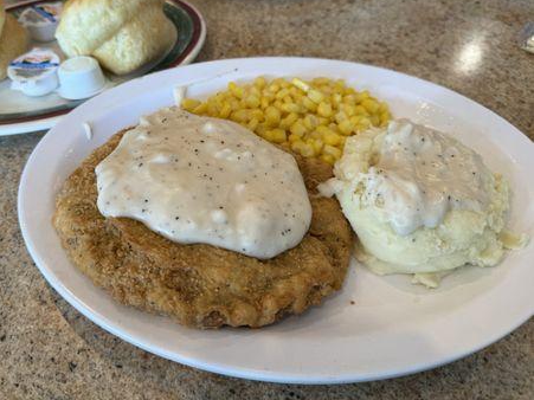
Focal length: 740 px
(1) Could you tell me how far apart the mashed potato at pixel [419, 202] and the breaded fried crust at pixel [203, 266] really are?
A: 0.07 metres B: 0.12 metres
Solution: B
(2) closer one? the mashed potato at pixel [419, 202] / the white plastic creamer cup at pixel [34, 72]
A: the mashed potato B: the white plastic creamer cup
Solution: A
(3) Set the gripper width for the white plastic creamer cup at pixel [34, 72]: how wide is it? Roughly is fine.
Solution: 0.04 metres
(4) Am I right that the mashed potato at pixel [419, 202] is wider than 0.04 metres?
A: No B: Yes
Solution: B
